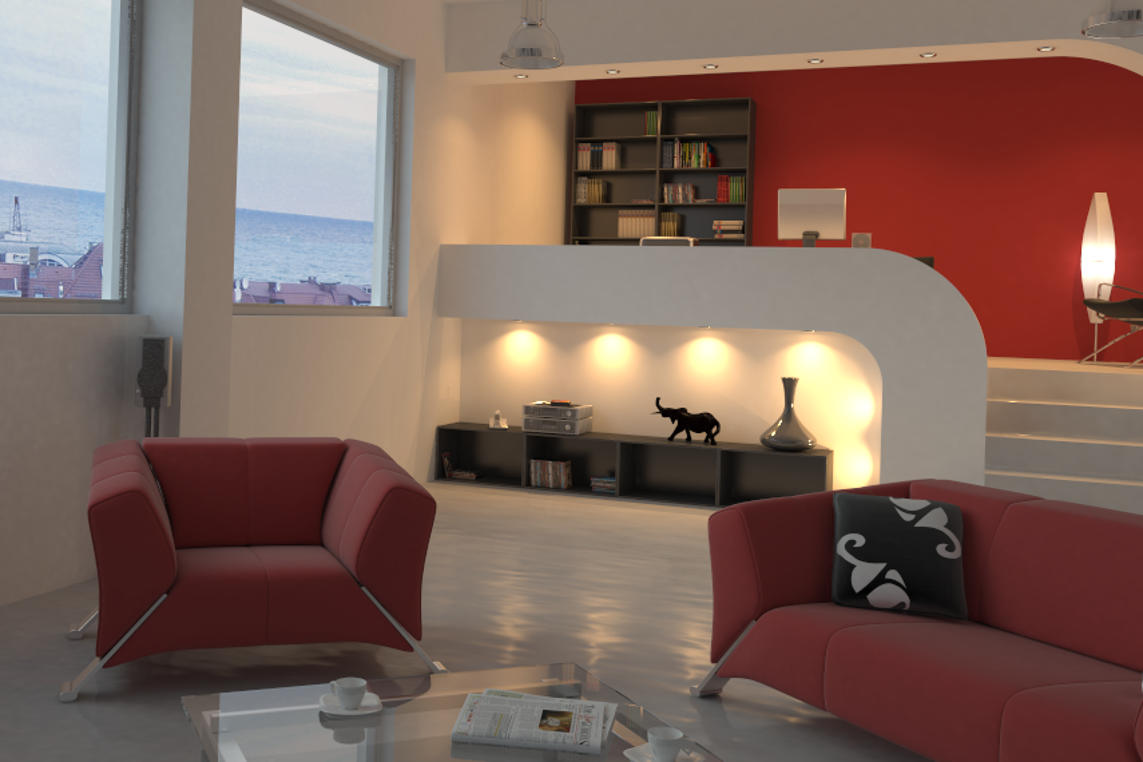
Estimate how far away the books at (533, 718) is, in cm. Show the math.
Edge pixels: (459, 714), (611, 727)
Physical span ≈ 36.4 cm
Apparent span = √((611 - 459)² + (727 - 714)²) = 153 px
Focal length ≈ 1190 px
Distance from the camera = focal length × physical span / apparent span = 1190 × 36.4 / 153 = 283.1 cm
